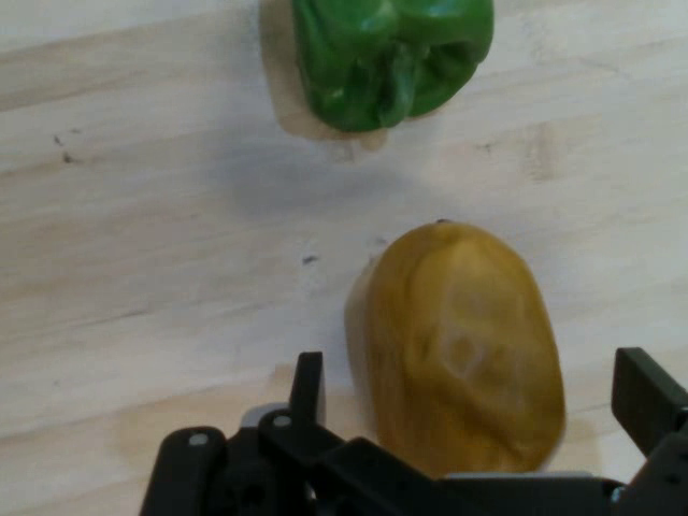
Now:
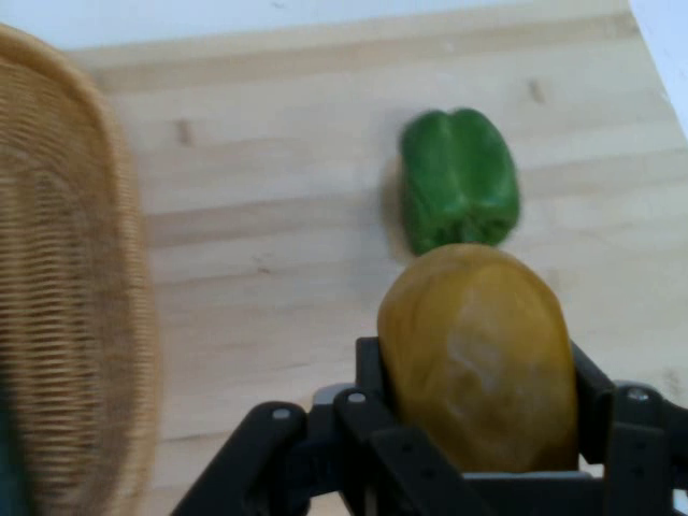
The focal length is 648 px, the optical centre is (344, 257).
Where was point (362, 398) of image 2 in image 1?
on the gripper
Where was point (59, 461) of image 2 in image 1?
out of view
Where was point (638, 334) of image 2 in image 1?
[672, 222]
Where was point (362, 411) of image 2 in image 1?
on the gripper
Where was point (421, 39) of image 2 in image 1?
out of view
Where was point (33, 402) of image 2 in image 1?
out of view
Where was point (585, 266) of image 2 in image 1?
[592, 117]
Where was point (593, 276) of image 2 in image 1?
[605, 133]
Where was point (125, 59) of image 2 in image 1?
out of view
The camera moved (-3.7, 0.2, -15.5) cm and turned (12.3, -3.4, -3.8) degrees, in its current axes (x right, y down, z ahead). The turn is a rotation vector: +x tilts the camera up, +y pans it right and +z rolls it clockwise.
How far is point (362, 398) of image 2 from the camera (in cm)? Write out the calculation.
Same point in image 1: it moves with the camera, so can't triangulate
Estimated depth ≈ 13.5 cm
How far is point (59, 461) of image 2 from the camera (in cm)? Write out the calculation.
Same point in image 1: out of view, so can't triangulate
Estimated depth ≈ 35.8 cm
